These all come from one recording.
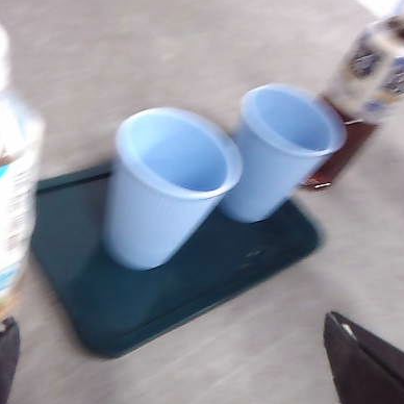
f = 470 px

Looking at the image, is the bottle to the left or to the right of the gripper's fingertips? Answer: Right.
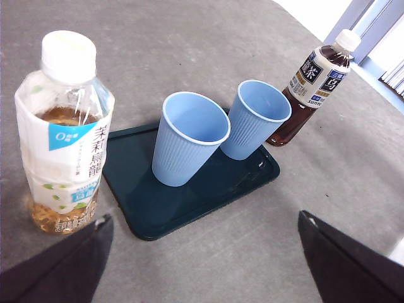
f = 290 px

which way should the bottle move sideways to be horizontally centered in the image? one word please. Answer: Right.
